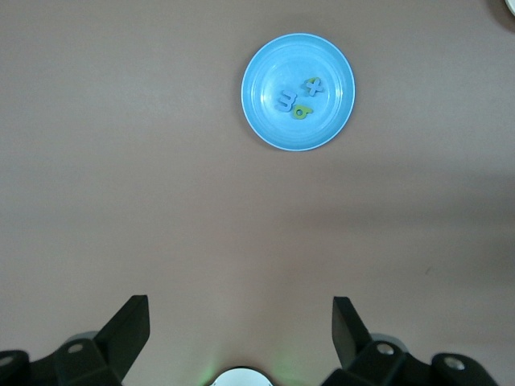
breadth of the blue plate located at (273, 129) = 20.1 cm
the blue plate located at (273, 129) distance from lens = 57.9 cm
